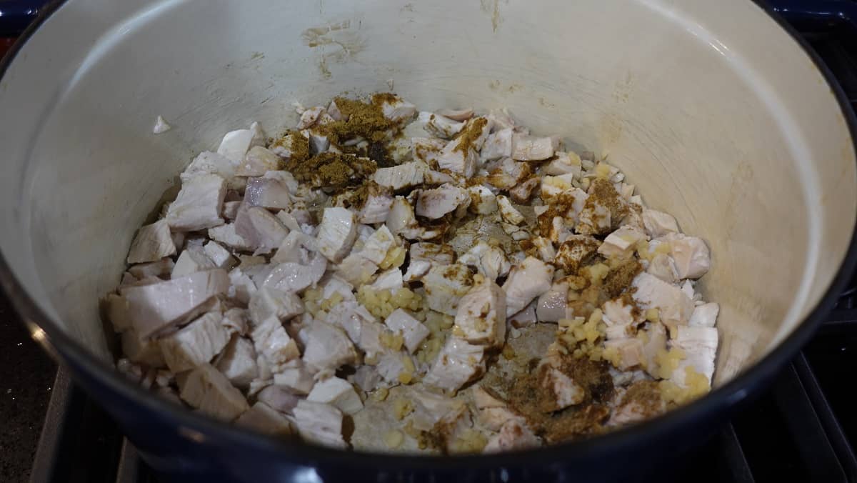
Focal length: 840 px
max dimension of the chicken chunk at (172, 300) (meters):
0.039
